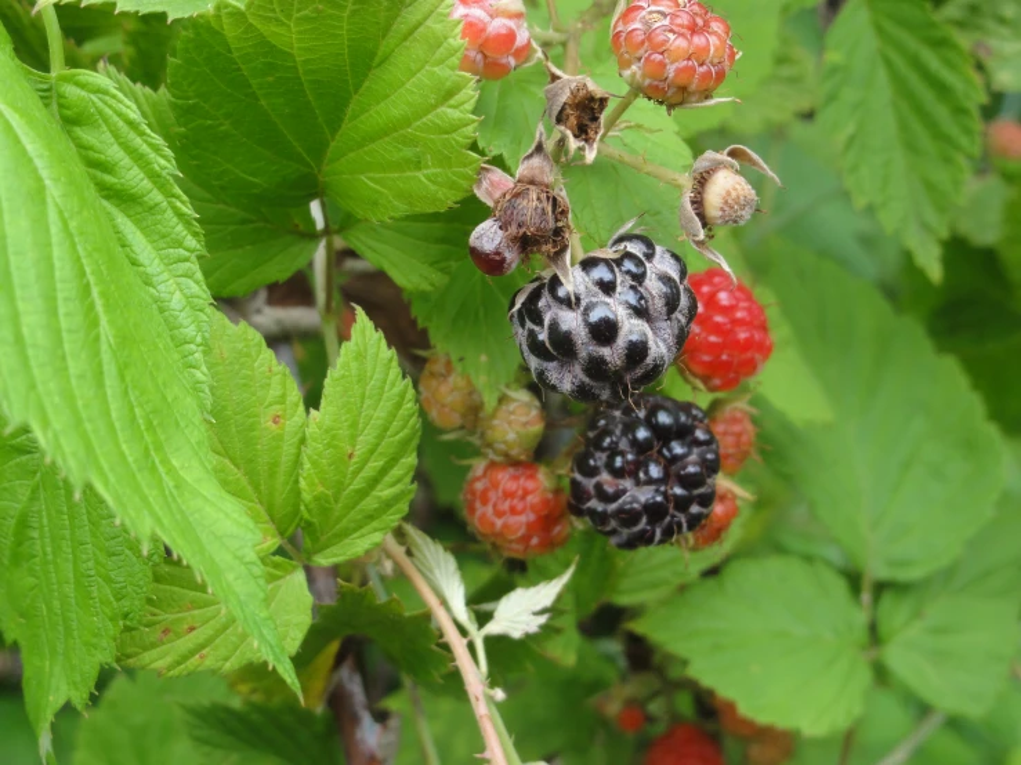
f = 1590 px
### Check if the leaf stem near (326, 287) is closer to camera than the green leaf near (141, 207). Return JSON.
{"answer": false}

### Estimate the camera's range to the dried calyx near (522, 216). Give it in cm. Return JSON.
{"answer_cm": 11.6}

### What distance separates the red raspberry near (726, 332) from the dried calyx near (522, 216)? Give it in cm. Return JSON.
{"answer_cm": 2.7}

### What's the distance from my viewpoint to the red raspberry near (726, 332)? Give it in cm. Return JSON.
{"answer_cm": 13.5}

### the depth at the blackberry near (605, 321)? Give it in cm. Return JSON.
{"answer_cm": 11.6}

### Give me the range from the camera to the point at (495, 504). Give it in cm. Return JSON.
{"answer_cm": 13.9}

